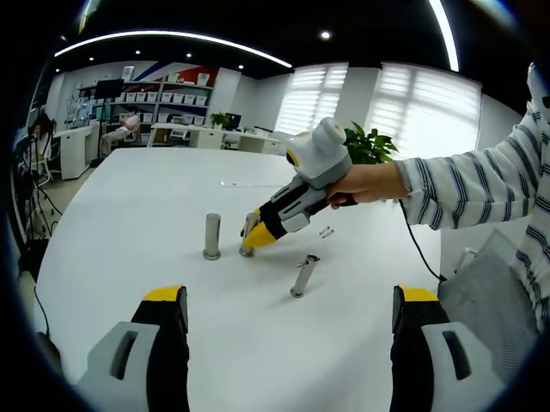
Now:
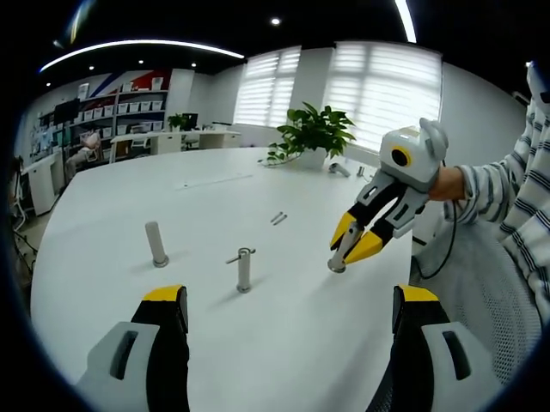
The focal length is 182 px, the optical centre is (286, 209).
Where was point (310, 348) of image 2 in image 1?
[353, 355]
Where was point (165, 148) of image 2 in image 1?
[205, 143]
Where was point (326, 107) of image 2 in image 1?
[373, 130]
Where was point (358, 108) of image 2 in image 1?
[400, 133]
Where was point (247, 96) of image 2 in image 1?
[291, 106]
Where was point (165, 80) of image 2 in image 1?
[211, 77]
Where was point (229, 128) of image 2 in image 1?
[270, 135]
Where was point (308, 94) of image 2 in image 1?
[351, 113]
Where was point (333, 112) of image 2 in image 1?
[380, 136]
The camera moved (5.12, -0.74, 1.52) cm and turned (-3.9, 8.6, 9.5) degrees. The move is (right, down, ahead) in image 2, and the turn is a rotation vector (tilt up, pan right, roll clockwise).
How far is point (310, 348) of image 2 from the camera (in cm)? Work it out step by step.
Same point in image 1: (353, 355)
Lens distortion: too large to triangulate
Depth by eye ≈ 14.9 cm
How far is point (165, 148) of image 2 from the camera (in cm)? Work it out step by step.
Same point in image 1: (205, 143)
Lens distortion: too large to triangulate
Depth by eye ≈ 227.7 cm
